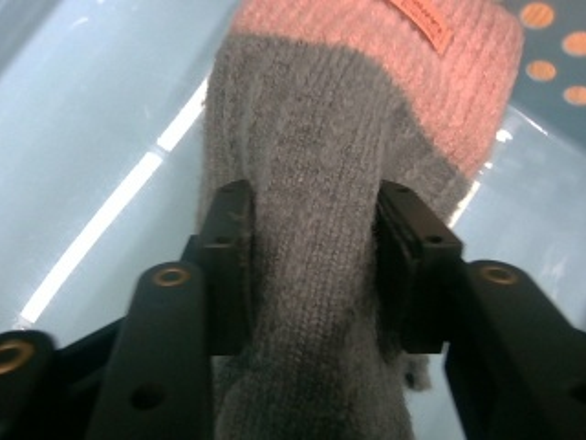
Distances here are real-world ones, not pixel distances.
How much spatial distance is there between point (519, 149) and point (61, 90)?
180mm

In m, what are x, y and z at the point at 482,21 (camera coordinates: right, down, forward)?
(0.058, -0.061, 0.122)

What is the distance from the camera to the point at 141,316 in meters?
0.06

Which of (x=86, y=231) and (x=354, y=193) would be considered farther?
(x=86, y=231)

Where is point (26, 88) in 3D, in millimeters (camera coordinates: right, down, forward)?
(-100, -49, 146)

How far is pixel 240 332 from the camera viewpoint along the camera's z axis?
0.270ft

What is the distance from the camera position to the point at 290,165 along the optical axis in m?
0.10

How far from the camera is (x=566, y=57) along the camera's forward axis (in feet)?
0.44

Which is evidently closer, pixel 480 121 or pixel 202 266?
pixel 202 266

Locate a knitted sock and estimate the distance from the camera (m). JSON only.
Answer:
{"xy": [328, 165], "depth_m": 0.095}

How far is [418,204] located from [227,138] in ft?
0.19

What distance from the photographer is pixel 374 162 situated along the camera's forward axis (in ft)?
0.32

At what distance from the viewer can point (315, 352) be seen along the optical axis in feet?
0.27

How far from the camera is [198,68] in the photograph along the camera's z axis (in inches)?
5.99

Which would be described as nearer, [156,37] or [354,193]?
[354,193]

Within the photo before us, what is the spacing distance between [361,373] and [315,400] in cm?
1.1

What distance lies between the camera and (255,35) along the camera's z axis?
4.68 inches

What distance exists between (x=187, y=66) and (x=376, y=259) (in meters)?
0.11
